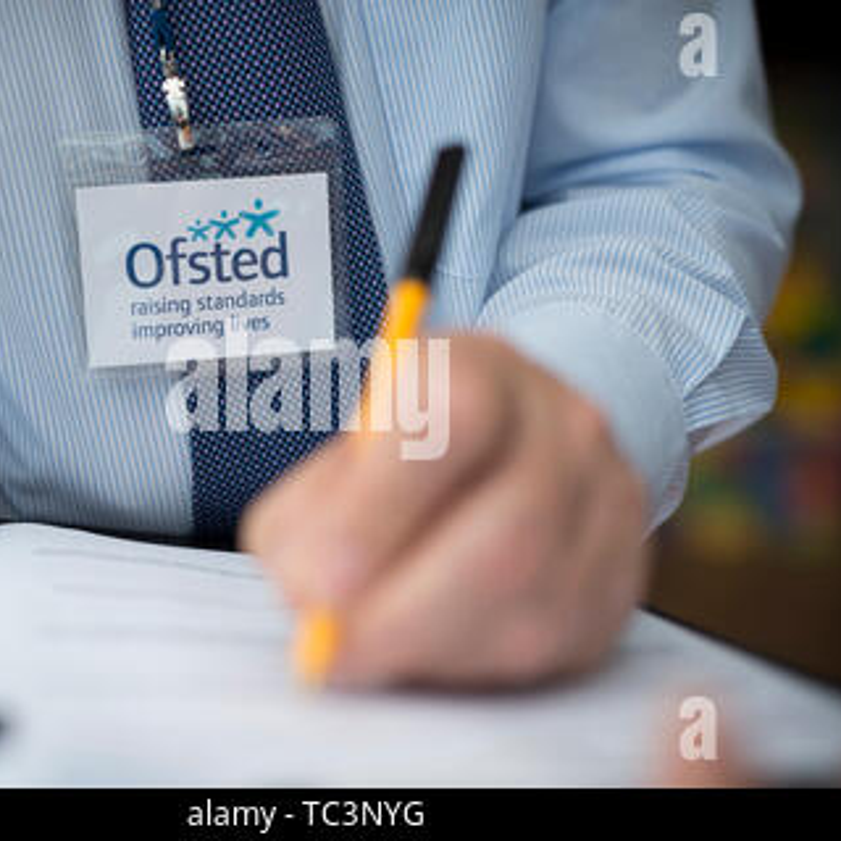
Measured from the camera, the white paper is 15.7 in away.
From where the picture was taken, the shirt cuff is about 20.8 in away.
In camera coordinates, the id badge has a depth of 23.4 in.
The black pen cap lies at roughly 16.7 in from the camera.
